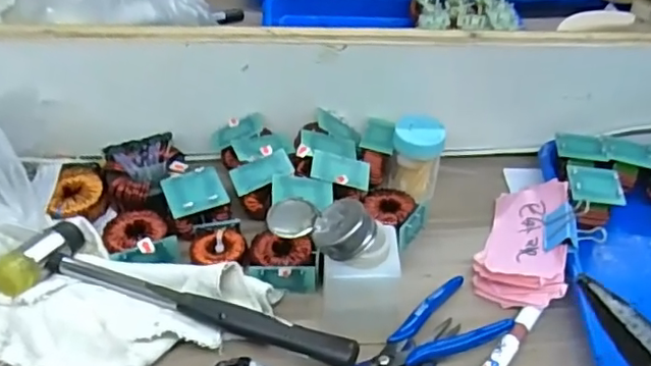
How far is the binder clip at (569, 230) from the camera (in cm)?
50.7
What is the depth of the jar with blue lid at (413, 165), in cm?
56.2
